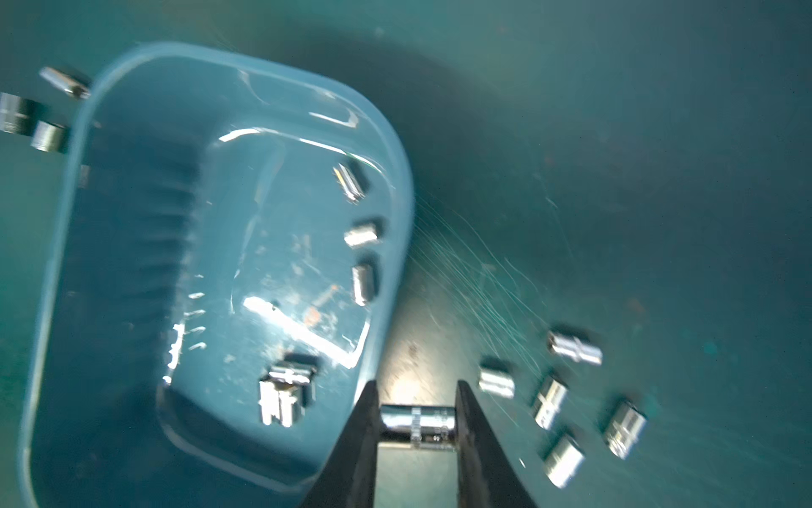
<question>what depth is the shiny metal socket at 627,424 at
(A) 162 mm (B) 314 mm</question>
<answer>A</answer>
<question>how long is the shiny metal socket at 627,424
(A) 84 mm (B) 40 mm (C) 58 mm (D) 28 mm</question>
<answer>D</answer>
